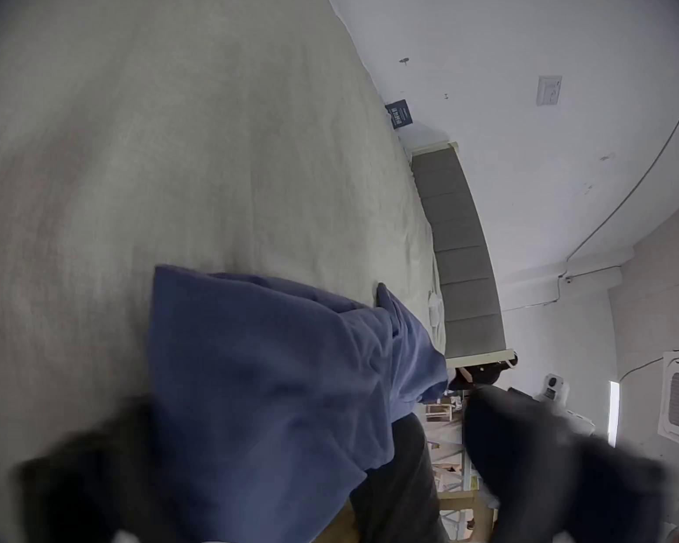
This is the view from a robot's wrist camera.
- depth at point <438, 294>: 39 in
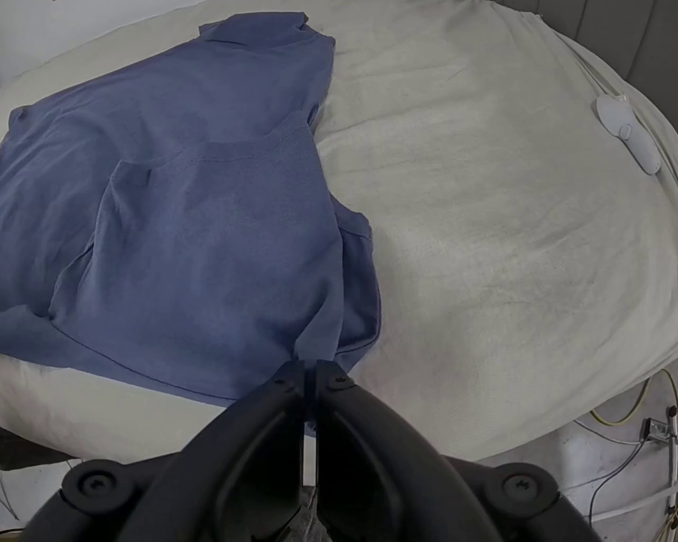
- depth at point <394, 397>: 6 in
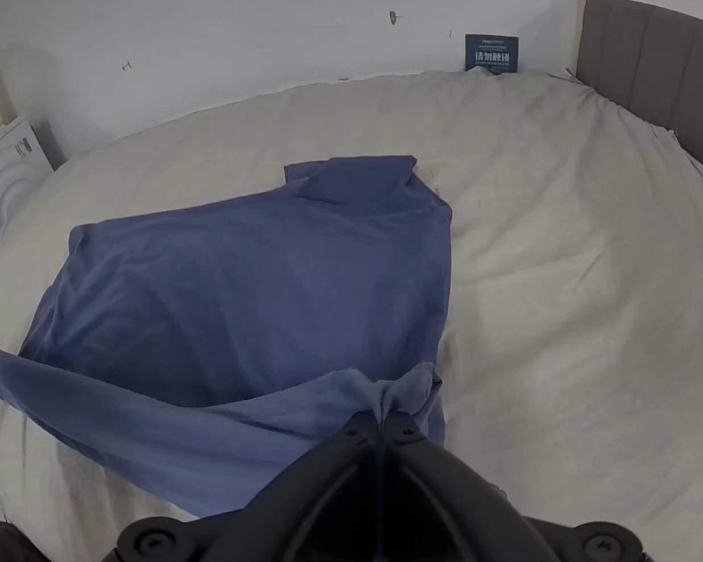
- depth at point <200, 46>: 33 in
